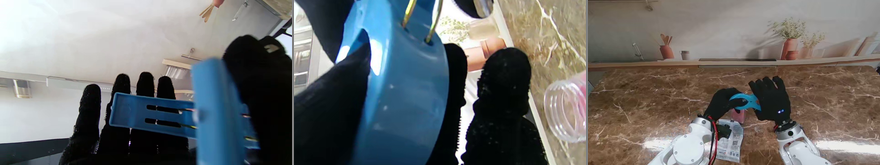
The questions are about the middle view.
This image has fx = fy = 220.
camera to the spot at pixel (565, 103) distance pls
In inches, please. 7.3
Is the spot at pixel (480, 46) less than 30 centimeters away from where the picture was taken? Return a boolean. False
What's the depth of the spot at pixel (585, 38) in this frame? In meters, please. 0.351
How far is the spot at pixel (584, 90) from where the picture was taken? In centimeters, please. 17.5
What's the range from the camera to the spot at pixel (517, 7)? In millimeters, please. 551
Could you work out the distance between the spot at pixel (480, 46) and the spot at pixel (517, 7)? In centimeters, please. 19.8
